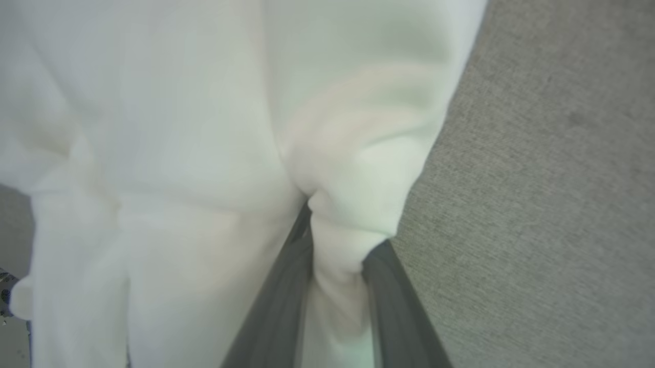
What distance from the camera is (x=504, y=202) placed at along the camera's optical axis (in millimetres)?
101

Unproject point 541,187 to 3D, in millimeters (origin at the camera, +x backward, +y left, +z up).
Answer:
(-99, -85, -2)

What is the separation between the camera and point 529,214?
0.101 meters

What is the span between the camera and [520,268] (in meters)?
0.104

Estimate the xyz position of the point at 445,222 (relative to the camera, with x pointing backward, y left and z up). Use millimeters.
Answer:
(-104, -49, -16)

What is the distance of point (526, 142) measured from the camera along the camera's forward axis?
9.7 cm

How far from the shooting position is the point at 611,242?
99mm

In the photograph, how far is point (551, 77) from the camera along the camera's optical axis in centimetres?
9.4

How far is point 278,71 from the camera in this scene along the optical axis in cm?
9.9

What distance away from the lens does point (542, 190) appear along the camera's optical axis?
9.9 cm

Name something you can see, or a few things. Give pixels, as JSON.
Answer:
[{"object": "garment", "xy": [178, 128]}]

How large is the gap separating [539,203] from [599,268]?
0.132ft

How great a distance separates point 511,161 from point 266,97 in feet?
0.331

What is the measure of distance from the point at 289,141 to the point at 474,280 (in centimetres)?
9.7

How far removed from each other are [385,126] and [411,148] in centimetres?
1.4
